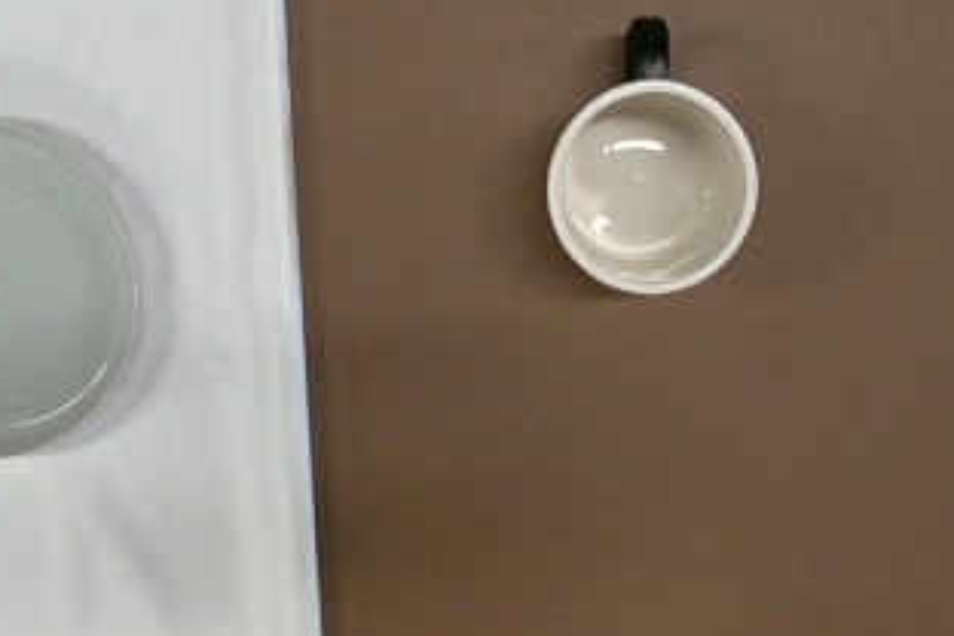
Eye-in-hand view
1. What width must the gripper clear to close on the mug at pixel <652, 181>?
10.2 centimetres.
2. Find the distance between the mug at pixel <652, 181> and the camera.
61.4 centimetres.
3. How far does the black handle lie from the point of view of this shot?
57.6 centimetres.
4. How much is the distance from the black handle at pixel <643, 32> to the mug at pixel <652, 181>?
7.7 centimetres.
